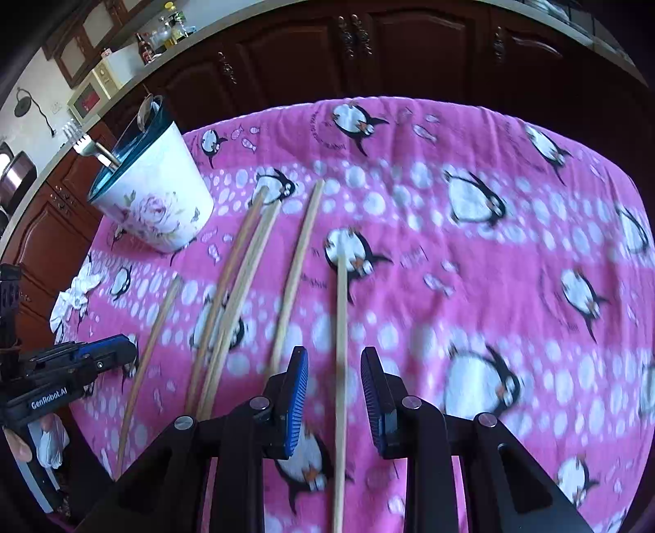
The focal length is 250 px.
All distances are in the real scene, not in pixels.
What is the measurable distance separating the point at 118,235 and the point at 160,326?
0.245 meters

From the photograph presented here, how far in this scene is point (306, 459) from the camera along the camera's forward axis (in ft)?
0.402

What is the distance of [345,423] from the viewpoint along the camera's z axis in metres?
0.129

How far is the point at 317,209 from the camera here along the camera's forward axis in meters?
0.209

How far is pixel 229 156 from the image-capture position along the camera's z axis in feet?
0.842

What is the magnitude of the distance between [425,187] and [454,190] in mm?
25

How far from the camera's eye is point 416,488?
44 millimetres

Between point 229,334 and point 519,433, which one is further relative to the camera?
point 229,334

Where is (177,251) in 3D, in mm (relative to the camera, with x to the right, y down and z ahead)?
(-163, -42, 234)

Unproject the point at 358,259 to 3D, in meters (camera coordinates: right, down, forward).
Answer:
(0.020, -0.022, 0.178)

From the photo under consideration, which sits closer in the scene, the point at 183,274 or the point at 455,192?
the point at 455,192

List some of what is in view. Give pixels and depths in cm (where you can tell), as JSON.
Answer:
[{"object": "paler chopstick", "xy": [341, 349], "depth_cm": 15.1}, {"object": "fork", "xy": [88, 147]}]

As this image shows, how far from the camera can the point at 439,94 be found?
1.796 ft

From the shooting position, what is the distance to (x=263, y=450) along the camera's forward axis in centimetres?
6.3

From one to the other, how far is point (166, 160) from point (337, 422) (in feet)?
0.798

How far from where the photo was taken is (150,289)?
218mm

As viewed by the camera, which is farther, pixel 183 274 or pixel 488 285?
pixel 183 274

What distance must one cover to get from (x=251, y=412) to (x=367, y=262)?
13.0 cm
